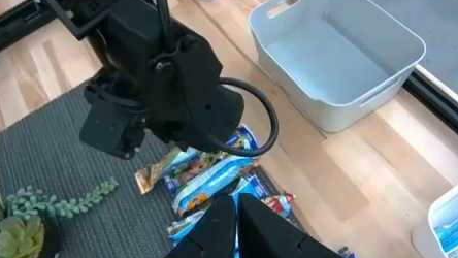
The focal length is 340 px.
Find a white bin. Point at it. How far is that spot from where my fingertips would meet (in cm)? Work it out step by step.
Where the fingertips would meet: pixel (241, 209), depth ≈ 10.9 cm
White bin: pixel (340, 54), depth ≈ 48.7 cm
Ahead = object depth − fingertip depth = 48.7 − 10.9 = 37.8 cm
Right of the fingertips ≈ 18.2 cm
Down from the fingertips ≈ -16.1 cm
Distance = √(ahead² + right² + down²) = √(37.8² + 18.2² + (-16.1)²) = 44.9 cm
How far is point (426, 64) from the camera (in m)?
1.40
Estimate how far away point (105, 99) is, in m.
0.31
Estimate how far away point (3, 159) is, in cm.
54.3
